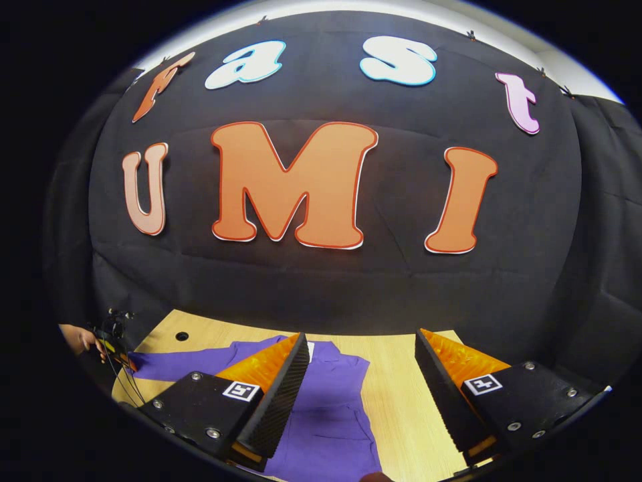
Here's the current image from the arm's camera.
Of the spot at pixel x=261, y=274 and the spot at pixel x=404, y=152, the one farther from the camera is the spot at pixel x=261, y=274.
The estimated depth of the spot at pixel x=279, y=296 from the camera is 0.58 metres.
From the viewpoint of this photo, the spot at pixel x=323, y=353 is 0.57 metres away.
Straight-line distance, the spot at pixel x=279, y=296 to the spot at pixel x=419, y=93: 0.69 metres.
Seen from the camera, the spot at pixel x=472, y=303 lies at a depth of 0.57 metres.
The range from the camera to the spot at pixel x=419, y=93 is 0.33 metres.
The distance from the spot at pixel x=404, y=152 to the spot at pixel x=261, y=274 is 0.48 metres.
